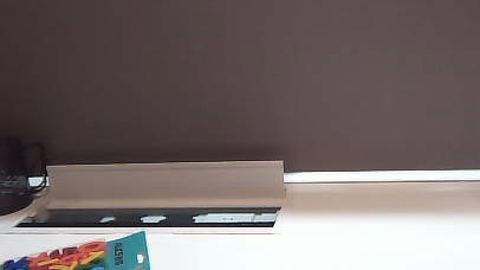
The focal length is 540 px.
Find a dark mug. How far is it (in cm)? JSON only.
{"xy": [1, 171], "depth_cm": 79.0}
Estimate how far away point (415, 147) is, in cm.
75.9
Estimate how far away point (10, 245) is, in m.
0.706
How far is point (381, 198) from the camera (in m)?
0.746
